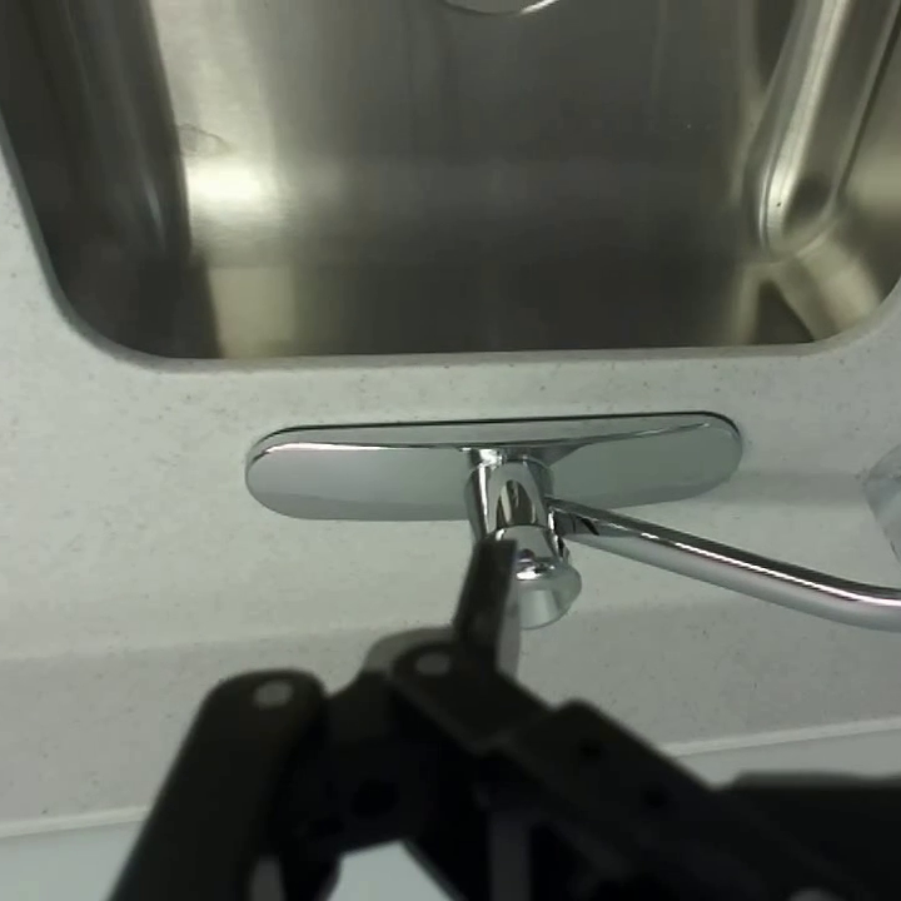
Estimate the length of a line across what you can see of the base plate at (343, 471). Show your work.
Physical size ≈ 25.9 cm
Opposite edges: (245, 478), (738, 459)
Size in pixels = √((738 - 245)² + (478 - 459)²) = 493 px
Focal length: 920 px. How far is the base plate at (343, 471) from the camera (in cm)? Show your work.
Distance = focal length × physical size / size in pixels = 920 × 25.9 / 493 = 48.3 cm
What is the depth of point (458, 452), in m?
0.462
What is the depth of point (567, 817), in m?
0.085
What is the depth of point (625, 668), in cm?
57.0
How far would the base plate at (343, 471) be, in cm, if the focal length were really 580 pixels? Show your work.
Distance = focal length × physical size / size in pixels = 580 × 25.9 / 493 = 30.5 cm
